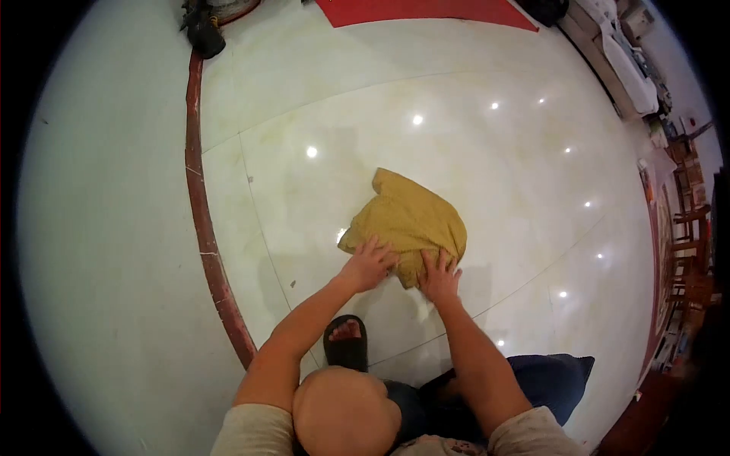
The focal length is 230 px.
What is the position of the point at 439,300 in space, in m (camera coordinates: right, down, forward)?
(0.142, 0.161, 0.477)

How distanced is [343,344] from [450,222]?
1.434 feet

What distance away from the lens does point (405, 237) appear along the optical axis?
602mm

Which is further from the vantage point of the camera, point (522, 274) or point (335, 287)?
point (522, 274)

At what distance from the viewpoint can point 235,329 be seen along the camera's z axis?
50.5 cm

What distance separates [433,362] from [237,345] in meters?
0.551

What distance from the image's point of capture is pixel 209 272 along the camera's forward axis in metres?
0.491

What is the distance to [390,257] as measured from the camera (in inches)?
22.54

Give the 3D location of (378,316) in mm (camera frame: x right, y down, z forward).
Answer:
(12, 241, 592)

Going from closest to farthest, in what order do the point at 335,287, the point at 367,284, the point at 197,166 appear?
the point at 335,287, the point at 367,284, the point at 197,166

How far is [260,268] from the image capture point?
0.573m

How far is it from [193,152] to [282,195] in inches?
13.96

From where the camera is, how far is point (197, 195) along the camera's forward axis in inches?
20.88

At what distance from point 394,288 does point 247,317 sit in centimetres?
42.8

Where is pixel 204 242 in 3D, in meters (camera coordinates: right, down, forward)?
(-0.457, 0.045, 0.508)

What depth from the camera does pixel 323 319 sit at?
1.241 feet

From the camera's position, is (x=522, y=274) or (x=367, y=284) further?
(x=522, y=274)

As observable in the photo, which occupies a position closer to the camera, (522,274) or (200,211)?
(200,211)

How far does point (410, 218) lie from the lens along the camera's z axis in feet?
2.009

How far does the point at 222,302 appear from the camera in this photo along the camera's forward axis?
497mm

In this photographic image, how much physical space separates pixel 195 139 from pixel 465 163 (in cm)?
88.6

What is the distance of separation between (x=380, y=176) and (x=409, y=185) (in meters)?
0.085

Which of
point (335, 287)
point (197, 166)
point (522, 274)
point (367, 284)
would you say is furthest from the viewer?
point (522, 274)
